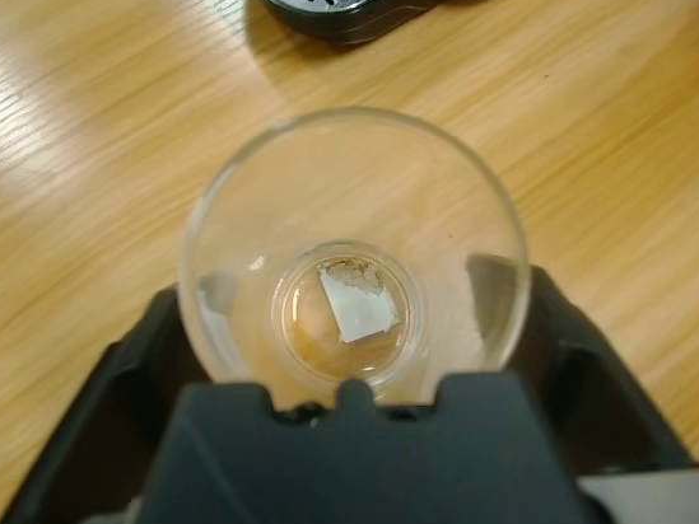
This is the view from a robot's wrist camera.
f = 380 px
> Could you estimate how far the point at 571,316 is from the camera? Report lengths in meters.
0.085m.
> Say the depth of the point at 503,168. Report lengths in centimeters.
The depth is 17.8cm.
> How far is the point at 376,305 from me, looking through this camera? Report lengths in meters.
Maybe 0.144m.
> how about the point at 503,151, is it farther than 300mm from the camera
no
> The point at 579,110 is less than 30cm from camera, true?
yes
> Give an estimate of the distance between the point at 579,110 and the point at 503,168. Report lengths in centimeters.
Somewhere around 5.1cm.
